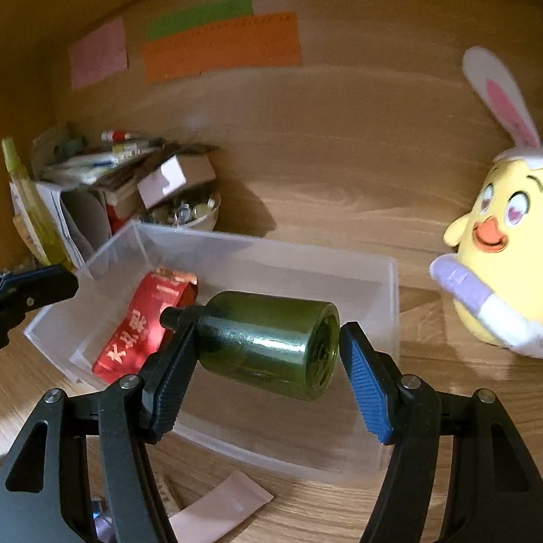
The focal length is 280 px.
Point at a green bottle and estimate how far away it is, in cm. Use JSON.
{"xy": [276, 344], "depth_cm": 9.4}
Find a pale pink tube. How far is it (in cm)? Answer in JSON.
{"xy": [239, 489], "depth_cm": 13.2}
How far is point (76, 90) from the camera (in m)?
0.320
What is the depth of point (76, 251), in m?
0.282
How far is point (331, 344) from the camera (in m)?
0.107
